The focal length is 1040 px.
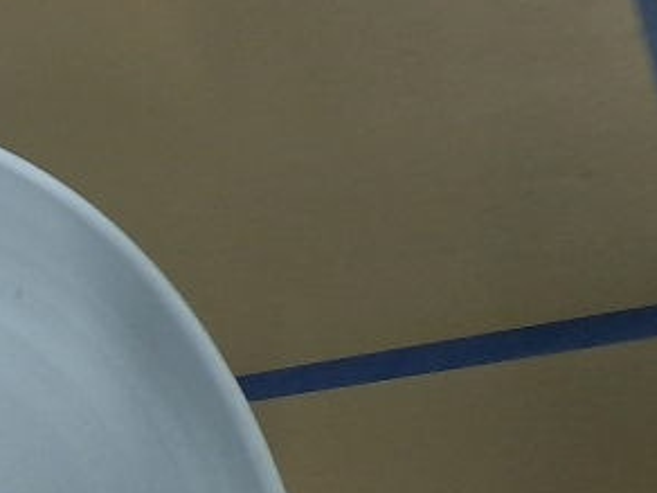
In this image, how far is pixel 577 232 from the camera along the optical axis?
355 millimetres

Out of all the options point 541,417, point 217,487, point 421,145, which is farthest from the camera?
point 421,145

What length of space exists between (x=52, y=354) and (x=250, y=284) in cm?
19.3

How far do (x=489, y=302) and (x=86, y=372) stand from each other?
0.196 metres

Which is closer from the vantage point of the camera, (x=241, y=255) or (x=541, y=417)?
(x=541, y=417)

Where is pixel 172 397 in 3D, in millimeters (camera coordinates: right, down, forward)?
(-27, 26, 181)

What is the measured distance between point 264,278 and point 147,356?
19.8 centimetres

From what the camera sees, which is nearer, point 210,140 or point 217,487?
point 217,487

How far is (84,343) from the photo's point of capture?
0.616 ft

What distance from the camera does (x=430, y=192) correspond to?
1.216 ft

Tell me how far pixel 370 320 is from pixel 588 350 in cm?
7.2

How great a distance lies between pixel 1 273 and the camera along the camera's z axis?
0.625 ft

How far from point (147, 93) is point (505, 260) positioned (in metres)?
0.156

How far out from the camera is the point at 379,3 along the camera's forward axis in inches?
15.40

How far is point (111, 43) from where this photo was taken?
0.419 meters

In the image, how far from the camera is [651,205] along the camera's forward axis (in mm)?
350

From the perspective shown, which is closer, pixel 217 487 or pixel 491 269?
pixel 217 487

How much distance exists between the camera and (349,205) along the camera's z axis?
0.377 m

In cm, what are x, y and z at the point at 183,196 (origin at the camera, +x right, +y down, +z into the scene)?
(-5.6, -1.9, 39.6)

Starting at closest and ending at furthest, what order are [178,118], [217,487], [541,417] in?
[217,487], [541,417], [178,118]

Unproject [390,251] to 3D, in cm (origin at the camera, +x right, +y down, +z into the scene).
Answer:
(2.1, 0.1, 37.0)

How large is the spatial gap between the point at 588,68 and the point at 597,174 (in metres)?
0.038

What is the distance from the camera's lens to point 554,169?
0.361 metres
